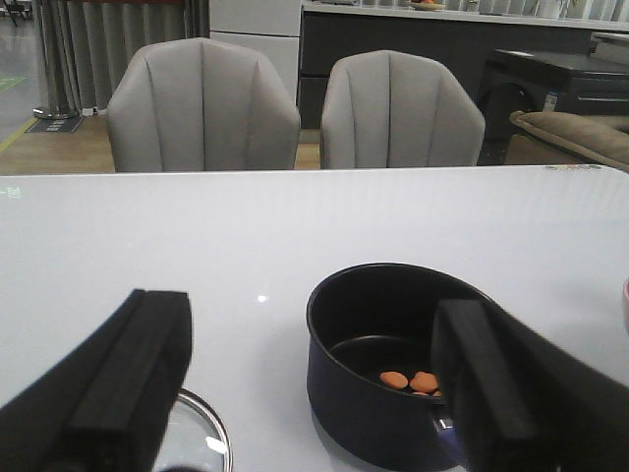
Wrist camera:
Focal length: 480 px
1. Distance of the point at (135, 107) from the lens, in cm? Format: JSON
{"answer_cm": 118.5}
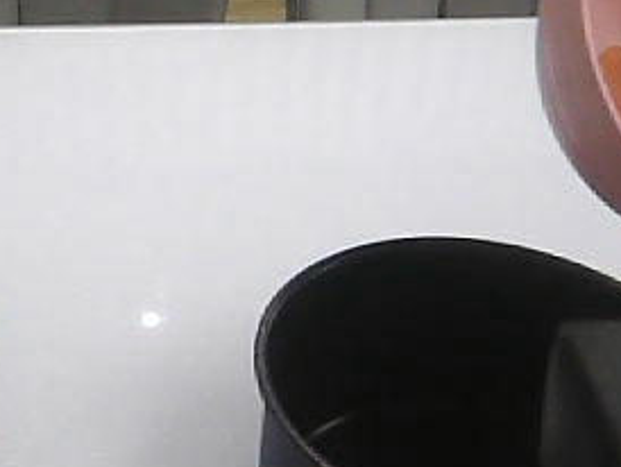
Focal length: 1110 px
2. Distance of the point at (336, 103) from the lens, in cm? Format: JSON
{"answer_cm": 79.2}
